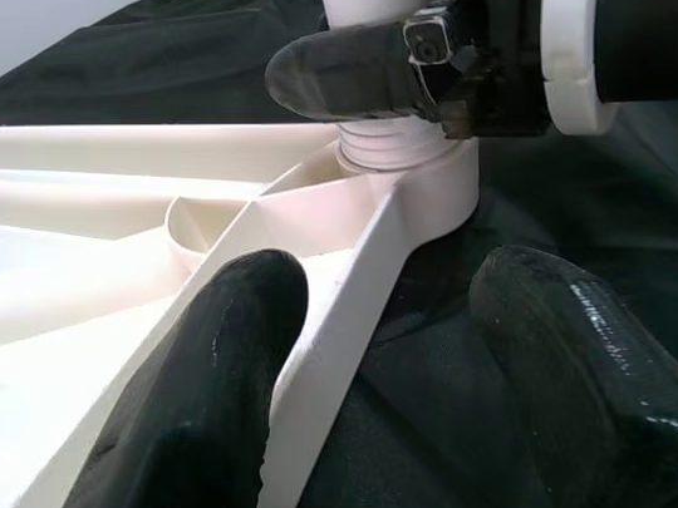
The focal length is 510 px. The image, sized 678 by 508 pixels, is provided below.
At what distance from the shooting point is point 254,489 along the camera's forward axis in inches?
2.81

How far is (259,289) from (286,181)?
11.6cm

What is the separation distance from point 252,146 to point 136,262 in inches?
2.71

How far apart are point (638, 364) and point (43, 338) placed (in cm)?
22.1

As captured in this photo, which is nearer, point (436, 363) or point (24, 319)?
point (436, 363)

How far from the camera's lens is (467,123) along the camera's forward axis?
140 mm

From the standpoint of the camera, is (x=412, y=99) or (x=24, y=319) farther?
(x=24, y=319)

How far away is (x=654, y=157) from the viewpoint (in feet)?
0.642

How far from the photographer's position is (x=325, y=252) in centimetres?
19.6

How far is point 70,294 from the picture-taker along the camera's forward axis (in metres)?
0.212

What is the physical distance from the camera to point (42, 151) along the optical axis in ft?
0.983

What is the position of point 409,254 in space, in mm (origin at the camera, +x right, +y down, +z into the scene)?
(26, 0, 191)

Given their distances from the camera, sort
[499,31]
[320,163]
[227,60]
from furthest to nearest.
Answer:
[227,60] → [320,163] → [499,31]

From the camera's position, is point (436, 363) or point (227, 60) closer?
point (436, 363)

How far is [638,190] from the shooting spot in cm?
18.6

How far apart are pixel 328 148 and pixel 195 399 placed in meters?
0.152

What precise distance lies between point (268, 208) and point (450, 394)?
0.292 feet

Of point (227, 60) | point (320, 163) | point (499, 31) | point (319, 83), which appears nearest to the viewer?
point (499, 31)

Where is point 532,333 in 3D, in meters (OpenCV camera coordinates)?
(0.028, 0.012, 0.075)

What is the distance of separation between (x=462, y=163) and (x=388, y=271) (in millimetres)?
46

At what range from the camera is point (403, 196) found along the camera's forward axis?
178mm

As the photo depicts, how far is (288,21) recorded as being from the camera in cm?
39.5

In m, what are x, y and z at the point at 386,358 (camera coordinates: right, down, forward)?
(0.015, 0.033, 0.164)
